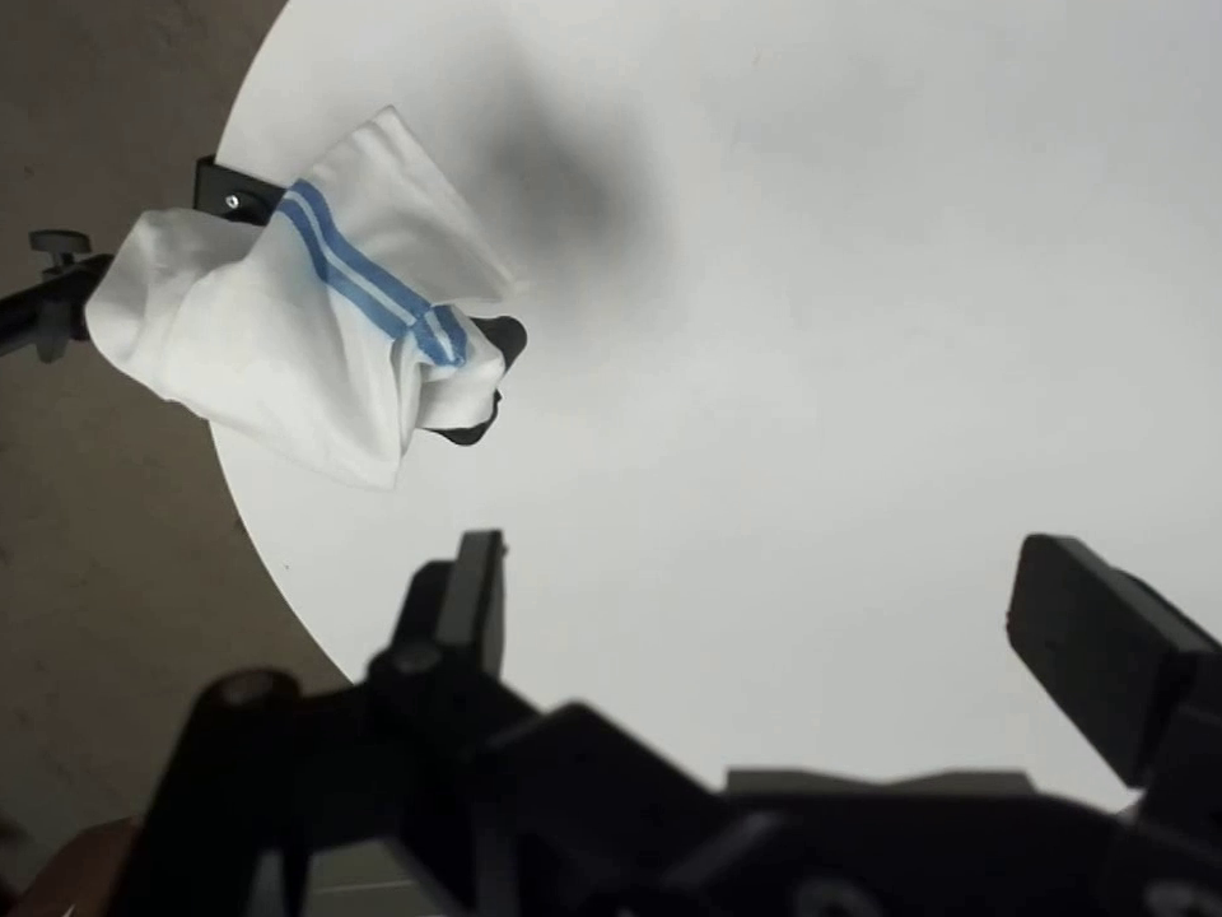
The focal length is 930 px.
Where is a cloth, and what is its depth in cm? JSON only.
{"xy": [287, 322], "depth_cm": 46.1}
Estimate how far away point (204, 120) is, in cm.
155.6
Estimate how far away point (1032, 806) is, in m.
0.096
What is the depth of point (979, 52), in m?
0.562
